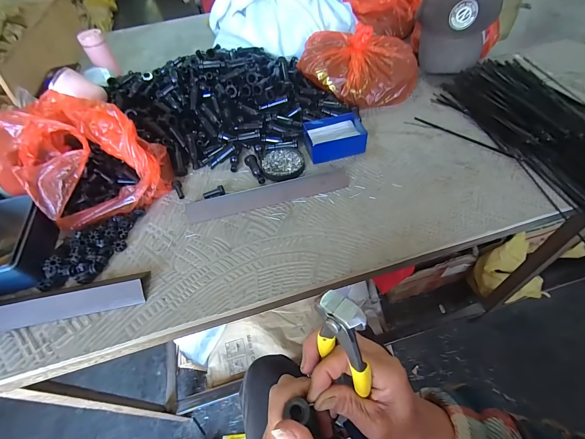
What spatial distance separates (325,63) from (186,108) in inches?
12.66

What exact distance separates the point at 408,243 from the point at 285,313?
74.5cm

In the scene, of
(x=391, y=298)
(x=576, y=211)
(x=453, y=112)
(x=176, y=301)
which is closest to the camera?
(x=176, y=301)

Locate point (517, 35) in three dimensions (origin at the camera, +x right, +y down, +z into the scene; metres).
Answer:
(0.716, -0.585, 0.921)

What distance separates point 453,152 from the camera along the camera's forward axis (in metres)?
0.566

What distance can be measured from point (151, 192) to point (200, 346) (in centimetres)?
72.5

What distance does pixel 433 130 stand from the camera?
2.020ft

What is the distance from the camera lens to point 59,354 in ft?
1.231

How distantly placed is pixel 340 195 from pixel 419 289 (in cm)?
84.2

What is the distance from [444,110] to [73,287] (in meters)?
0.796

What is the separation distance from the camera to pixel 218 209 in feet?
1.640

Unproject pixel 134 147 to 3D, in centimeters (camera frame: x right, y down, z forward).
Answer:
(-27.0, -12.2, 49.4)

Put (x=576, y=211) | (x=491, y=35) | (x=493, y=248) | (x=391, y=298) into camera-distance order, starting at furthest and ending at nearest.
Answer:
1. (x=391, y=298)
2. (x=493, y=248)
3. (x=491, y=35)
4. (x=576, y=211)

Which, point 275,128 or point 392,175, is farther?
point 275,128

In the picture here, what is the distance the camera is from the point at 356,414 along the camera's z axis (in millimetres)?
210

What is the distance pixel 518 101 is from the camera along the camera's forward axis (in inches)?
23.08

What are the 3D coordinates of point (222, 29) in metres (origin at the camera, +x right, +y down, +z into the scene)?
(-0.199, -0.540, 0.822)

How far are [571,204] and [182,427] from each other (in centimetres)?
121.8

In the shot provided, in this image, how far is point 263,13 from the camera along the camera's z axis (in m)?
0.763

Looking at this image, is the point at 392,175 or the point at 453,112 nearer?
the point at 392,175

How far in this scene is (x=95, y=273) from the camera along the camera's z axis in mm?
436

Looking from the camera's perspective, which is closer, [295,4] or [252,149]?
[252,149]

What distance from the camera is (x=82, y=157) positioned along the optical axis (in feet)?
1.543
